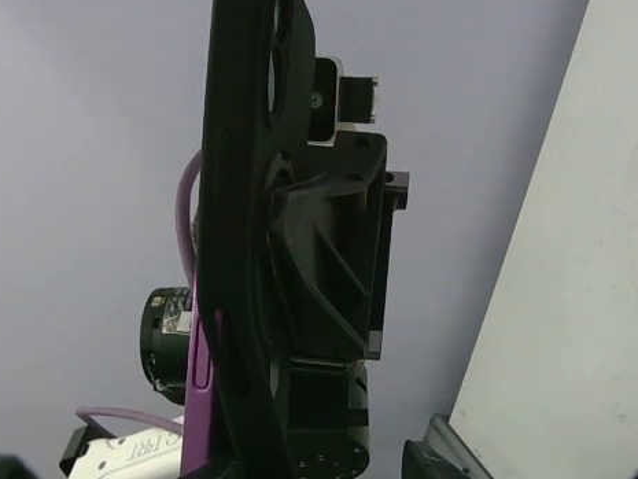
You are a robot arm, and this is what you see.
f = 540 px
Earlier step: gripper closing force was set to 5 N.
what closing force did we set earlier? The closing force was set to 5 N.
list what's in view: A black bracket assembly, a purple part, purple cable, a black round part with a label, a white part with lettering, and a pale panel on the right.
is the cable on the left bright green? No, it's purple.
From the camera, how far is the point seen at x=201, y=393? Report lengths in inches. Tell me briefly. 5.2 in or so.
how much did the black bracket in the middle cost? I can't tell its price from a photo.
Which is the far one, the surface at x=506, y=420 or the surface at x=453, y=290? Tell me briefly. Farther: the surface at x=453, y=290
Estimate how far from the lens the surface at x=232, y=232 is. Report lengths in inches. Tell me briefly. 4.7 in or so.
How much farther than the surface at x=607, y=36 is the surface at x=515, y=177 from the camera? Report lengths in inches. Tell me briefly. Estimated 6.0 in.
